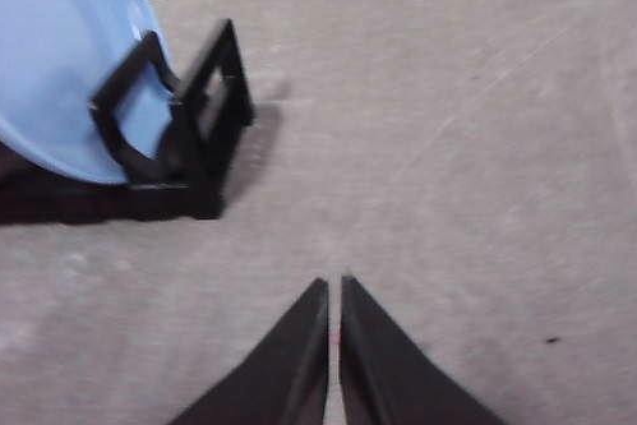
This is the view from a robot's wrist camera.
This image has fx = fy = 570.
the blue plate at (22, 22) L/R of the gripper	left
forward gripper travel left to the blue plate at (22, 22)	23.6 centimetres
